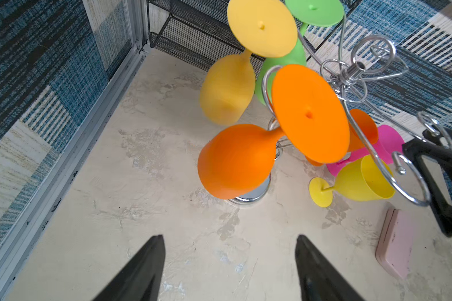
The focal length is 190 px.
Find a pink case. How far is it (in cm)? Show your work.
Location: (392, 254)
Edges: (390, 273), (399, 210)
Apparent size = sqrt((399 - 390)^2 + (273 - 210)^2) = 64 px
True size ≈ 16.3 cm
Depth = focal length * true size / apparent size = 190 * 16.3 / 64 = 48.4 cm
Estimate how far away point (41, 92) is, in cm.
32.0
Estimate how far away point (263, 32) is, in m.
0.171
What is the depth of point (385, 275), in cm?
48.8
